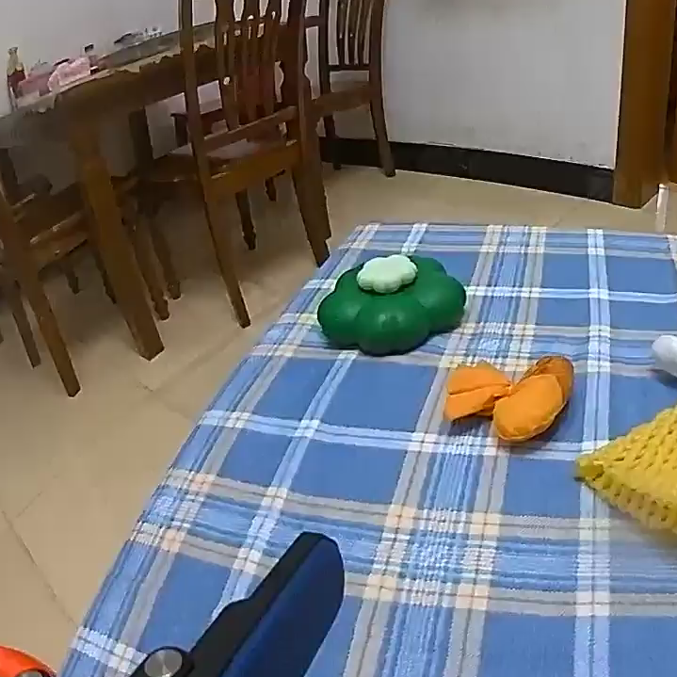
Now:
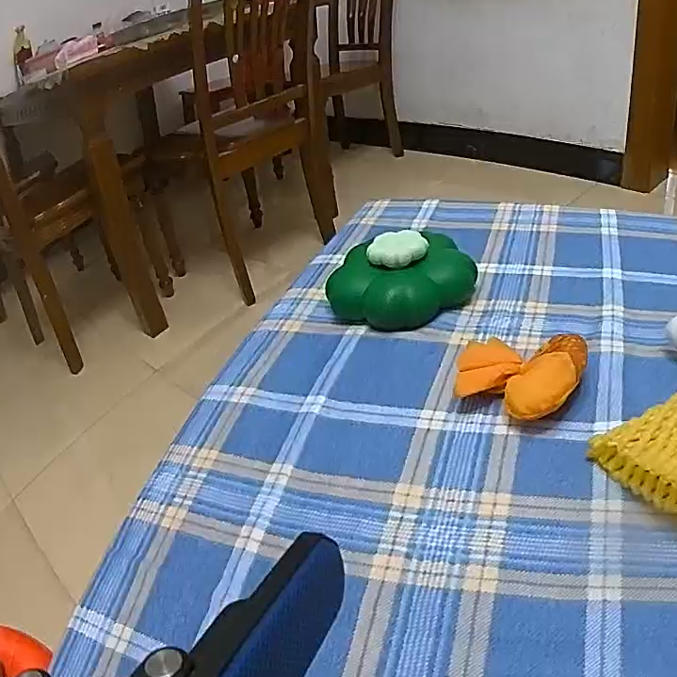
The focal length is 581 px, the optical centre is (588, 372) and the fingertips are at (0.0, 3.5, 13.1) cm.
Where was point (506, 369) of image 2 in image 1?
[494, 391]
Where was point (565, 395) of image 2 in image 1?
[552, 415]
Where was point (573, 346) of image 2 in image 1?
[560, 368]
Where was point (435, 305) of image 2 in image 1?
[425, 329]
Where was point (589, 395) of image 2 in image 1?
[577, 416]
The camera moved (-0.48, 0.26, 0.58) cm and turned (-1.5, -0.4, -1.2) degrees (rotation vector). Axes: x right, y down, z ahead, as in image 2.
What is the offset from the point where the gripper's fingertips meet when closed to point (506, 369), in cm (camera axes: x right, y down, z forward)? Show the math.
Match in image 1: (494, 391)
Lens distortion: small
Corrected for the turn = (494, 391) rotated by (1.5, 0.4, 1.2) degrees = (498, 374)
Parallax in x = 498 − 506 = -8 px, too small to triangulate
Depth ≈ 28.4 cm
Right of the camera = (x − centre x) × depth ÷ focal length = (506 − 588) × 28.4 ÷ 581 = -4.0 cm
Down from the camera = (y − centre y) × depth ÷ focal length = (369 − 372) × 28.4 ÷ 581 = -0.1 cm
From the fingertips = (right, down, depth) − fingertips = (-4.0, -0.1, 28.4) − (0.0, 3.5, 13.1) = (-4.0, -3.6, 15.3) cm
Between the fingers? no
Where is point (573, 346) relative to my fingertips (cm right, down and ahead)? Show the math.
Match in image 1: (560, 368)
Lens distortion: small
Corrected for the turn = (560, 368) rotated by (1.5, 0.4, 1.2) degrees = (564, 352)
Parallax in x = 564 − 573 = -9 px, too small to triangulate
Depth ≈ 28.7 cm
Right of the camera = (x − centre x) × depth ÷ focal length = (573 − 588) × 28.7 ÷ 581 = -0.7 cm
Down from the camera = (y − centre y) × depth ÷ focal length = (346 − 372) × 28.7 ÷ 581 = -1.3 cm
From the fingertips = (right, down, depth) − fingertips = (-0.7, -1.3, 28.7) − (0.0, 3.5, 13.1) = (-0.7, -4.8, 15.6) cm
Between the fingers? no
